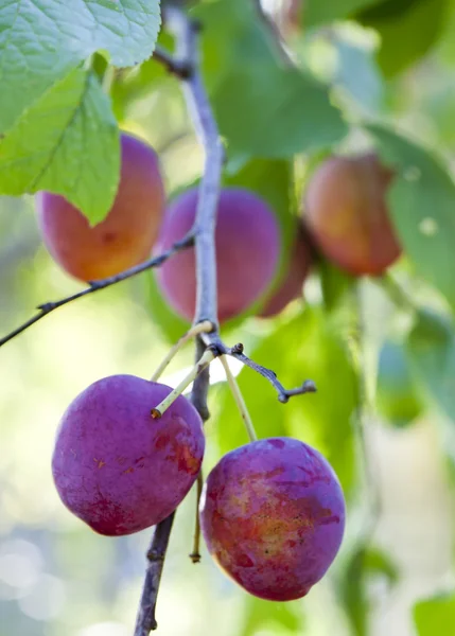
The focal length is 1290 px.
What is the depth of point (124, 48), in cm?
33.6
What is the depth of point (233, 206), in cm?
56.0
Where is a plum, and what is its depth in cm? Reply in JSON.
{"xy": [274, 516], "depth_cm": 34.3}
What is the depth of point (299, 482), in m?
0.344
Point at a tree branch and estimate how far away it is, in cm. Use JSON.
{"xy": [203, 262], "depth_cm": 37.9}
